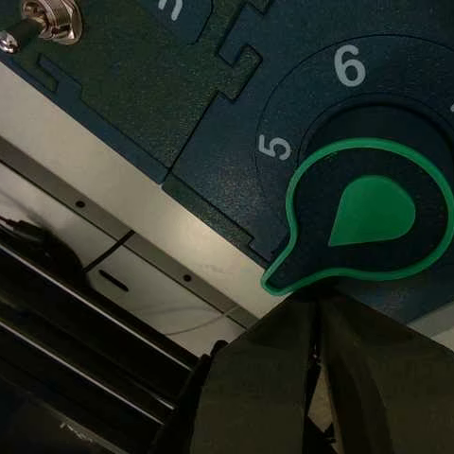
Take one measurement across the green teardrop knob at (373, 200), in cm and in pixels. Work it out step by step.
Physical size: about 4.6 cm
Edge pixels: (352, 278), (400, 106)
Size in the image = sqrt((400 - 352)^2 + (278 - 106)^2) = 179 px
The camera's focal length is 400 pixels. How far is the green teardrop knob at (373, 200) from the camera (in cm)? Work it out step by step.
Distance = focal length * physical size / size in the image = 400 * 4.6 / 179 = 10.3 cm
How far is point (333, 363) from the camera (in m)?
0.115
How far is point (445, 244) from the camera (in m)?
0.094
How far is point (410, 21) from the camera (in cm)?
8.8
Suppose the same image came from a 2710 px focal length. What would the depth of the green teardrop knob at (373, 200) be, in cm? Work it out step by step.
Distance = focal length * physical size / size in the image = 2710 * 4.6 / 179 = 69.6 cm
